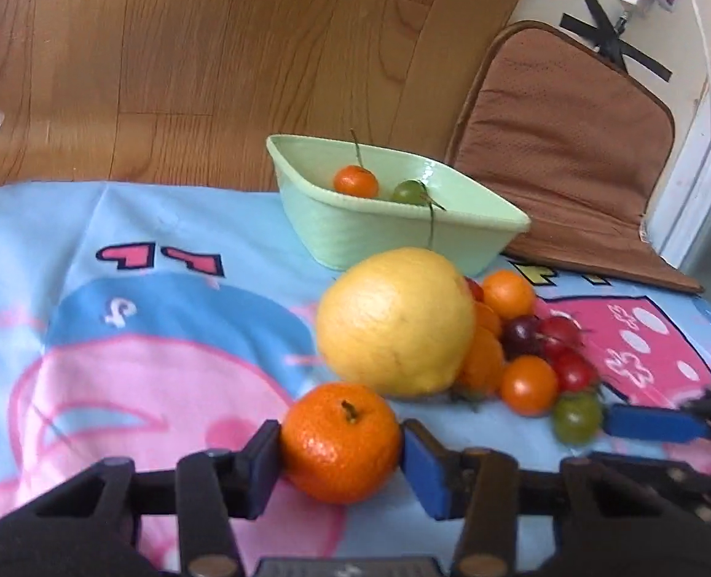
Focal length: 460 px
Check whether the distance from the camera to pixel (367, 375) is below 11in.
yep
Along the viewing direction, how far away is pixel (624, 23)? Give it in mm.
426mm
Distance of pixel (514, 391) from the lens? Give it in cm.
20.2cm
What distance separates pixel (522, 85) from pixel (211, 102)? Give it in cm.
31.6cm
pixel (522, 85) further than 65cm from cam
nope
